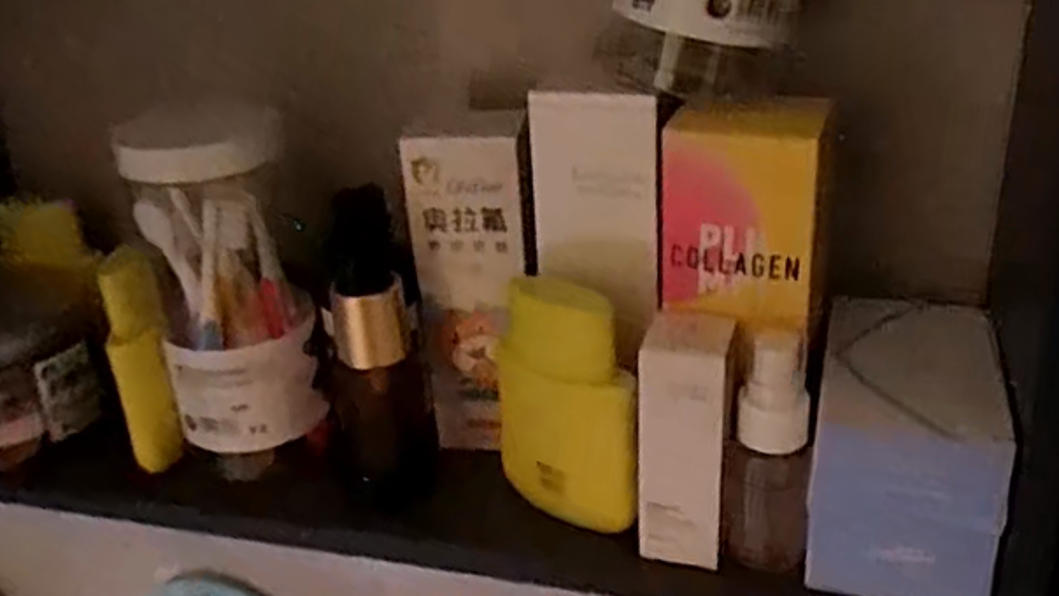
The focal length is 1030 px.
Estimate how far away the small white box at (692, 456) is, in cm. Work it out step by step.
Endpoints: (689, 313), (677, 564)
True size: about 9.0 cm
Apparent size = sqrt((689 - 677)^2 + (564 - 313)^2) = 251 px
Depth = focal length * true size / apparent size = 1030 * 9.0 / 251 = 36.9 cm
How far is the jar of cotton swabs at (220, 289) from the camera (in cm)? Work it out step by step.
Endpoints: (165, 103), (258, 477)
True size: about 15.8 cm
Apparent size = sqrt((258 - 165)^2 + (477 - 103)^2) = 385 px
Depth = focal length * true size / apparent size = 1030 * 15.8 / 385 = 42.3 cm
